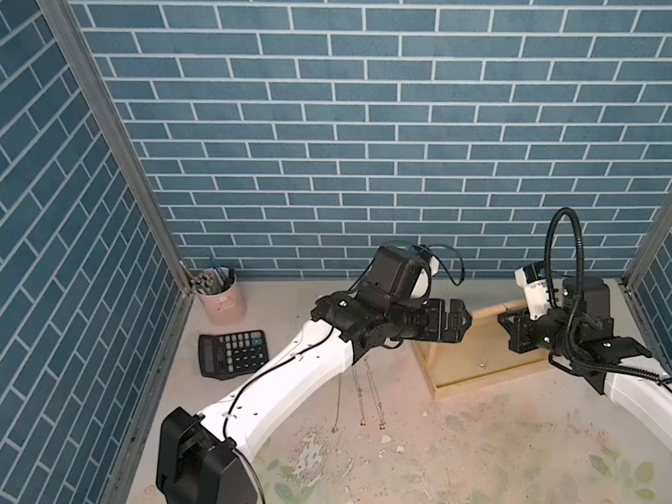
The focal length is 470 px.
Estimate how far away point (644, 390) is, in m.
0.562
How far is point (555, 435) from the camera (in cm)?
96.0
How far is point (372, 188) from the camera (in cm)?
105.5
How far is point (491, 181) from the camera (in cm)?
104.3
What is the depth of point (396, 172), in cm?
102.4
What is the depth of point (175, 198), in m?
1.078
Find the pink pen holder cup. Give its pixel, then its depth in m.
(228, 308), 1.077 m
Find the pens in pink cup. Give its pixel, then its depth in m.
(210, 281), 0.989 m
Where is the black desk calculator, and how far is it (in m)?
(221, 355), 1.050 m
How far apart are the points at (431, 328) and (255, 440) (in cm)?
31.9
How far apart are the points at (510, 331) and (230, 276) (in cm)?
64.8
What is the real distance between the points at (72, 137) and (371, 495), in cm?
84.3
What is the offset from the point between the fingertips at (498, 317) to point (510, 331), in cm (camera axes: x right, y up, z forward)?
1.3, -2.5, -3.7
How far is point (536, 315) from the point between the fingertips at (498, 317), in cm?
10.3
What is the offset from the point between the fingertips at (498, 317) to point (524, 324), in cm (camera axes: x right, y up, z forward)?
1.9, -1.3, -10.4
